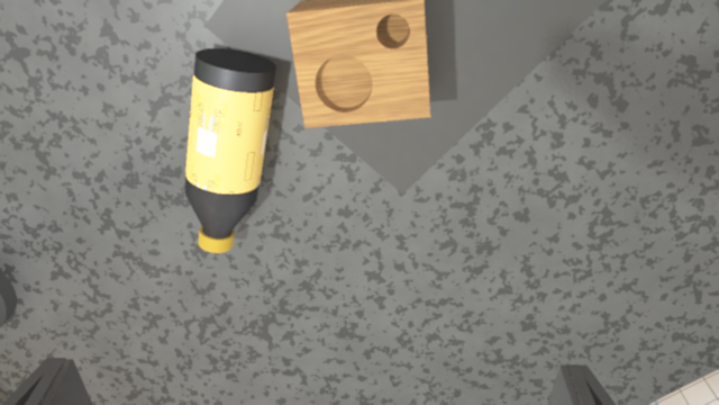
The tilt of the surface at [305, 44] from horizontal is 0 deg.
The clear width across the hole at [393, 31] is 23 mm.
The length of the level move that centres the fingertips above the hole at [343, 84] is 26 mm.
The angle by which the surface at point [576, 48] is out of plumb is 90 deg.
